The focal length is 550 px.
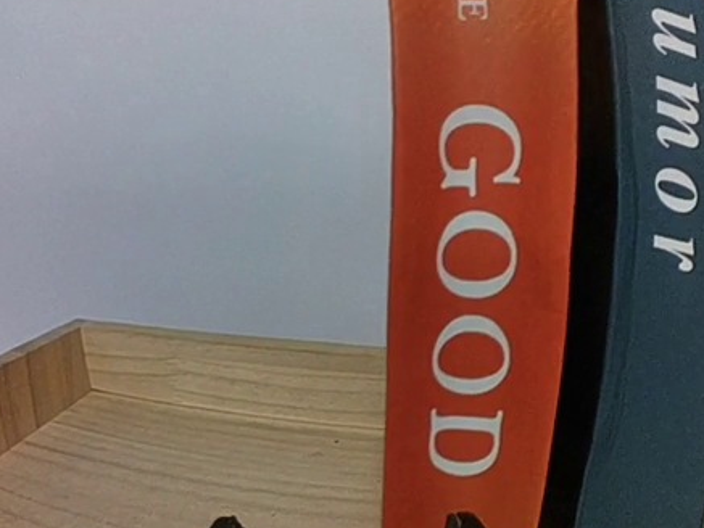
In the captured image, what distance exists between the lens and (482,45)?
96 mm

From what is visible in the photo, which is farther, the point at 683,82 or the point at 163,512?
the point at 163,512

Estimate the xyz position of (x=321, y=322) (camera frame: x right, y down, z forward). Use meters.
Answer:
(-0.029, 0.055, 0.515)

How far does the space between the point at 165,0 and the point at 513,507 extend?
539 millimetres

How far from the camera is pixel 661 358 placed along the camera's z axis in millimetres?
113

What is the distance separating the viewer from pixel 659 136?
0.10m

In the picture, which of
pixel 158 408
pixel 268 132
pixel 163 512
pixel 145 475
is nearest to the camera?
pixel 163 512

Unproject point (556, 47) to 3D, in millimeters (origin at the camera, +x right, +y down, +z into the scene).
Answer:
(39, -41, 96)

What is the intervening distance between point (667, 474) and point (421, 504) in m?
0.07

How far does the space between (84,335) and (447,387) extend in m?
0.32

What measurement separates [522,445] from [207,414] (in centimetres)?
27.3

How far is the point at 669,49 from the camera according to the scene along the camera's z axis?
0.322 ft

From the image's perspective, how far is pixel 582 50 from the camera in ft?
0.34

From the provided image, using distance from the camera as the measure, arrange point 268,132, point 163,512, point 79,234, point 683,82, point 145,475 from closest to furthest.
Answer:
point 683,82 → point 163,512 → point 145,475 → point 268,132 → point 79,234

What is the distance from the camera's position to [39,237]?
1.821ft

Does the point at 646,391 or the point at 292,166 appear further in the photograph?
the point at 292,166

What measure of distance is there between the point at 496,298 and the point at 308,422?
0.26 m

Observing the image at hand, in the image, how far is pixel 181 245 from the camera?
52.6 cm

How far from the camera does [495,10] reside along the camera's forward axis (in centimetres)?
9.5

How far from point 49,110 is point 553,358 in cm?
59.2

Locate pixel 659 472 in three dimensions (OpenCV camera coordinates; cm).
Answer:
(7.7, 5.2, 11.8)

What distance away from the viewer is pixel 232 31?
0.48 meters

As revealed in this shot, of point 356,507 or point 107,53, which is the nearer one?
point 356,507
